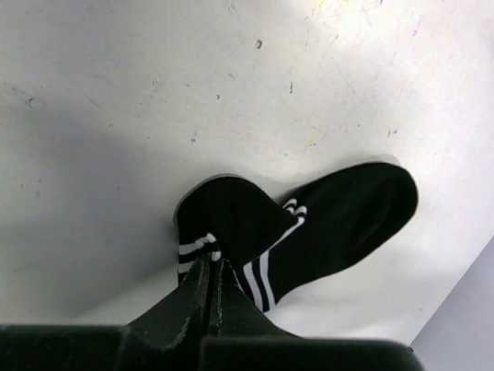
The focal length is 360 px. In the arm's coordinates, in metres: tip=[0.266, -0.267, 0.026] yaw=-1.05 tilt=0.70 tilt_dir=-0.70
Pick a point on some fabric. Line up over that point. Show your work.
Fabric: at (282, 246)
Where the gripper would land: (204, 256)
Error right in the image ≈ 0.049 m
Error up in the image ≈ -0.020 m, ignoring height (the point only appears above the landing spot because of the viewpoint)
Image right, in the arm's axes = (cos(yaw), sin(yaw)) = (cos(-1.05), sin(-1.05)) = (0.498, -0.867)
Image up, in the arm's axes = (-sin(yaw), cos(yaw)) = (0.867, 0.498)
Move = error right × image right + error up × image up = 0.049 × (0.498, -0.867) + (-0.020) × (0.867, 0.498) = (0.007, -0.052) m
Target = tip + move = (0.266, -0.267) + (0.007, -0.052) = (0.273, -0.319) m
Distance to move = √(0.007² + (-0.052)²) = 0.052 m
Already lined up (within 0.02 m)? 0.052 ≥ 0.02, so no
